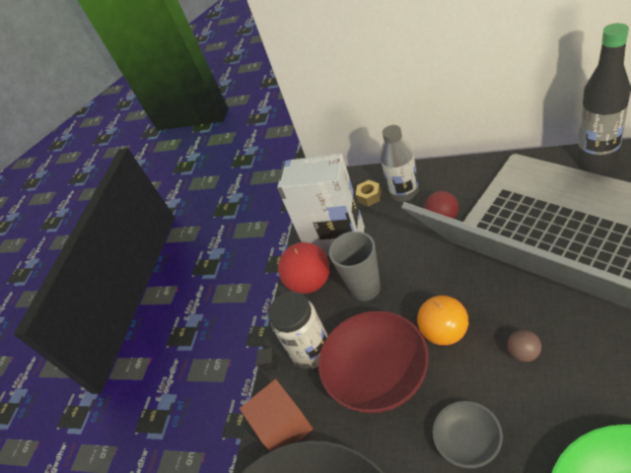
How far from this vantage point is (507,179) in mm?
881

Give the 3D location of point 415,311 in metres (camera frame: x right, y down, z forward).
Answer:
(0.144, 0.109, 0.781)

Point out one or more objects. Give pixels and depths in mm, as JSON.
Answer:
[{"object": "nut", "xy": [367, 189], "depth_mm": 960}, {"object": "ball", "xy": [443, 204], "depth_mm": 835}, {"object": "jar", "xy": [298, 328], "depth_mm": 690}]

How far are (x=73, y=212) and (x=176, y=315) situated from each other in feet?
3.371

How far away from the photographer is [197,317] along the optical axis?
2064 mm

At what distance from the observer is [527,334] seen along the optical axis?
2.203 ft

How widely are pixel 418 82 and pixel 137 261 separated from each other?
1.597 m

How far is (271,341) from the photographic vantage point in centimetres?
81.4

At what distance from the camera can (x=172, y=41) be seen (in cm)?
256.5

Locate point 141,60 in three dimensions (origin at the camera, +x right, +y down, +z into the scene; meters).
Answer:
(-0.859, -0.869, 2.674)

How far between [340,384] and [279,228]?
5.136 ft

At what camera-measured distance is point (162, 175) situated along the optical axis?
2.732 meters

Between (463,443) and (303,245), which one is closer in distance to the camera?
(463,443)

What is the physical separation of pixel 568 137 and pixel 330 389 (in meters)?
0.629

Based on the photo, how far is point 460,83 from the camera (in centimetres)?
91.5

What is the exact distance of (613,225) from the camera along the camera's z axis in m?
0.772

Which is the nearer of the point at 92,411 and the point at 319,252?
the point at 319,252

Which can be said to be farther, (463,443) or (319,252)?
(319,252)
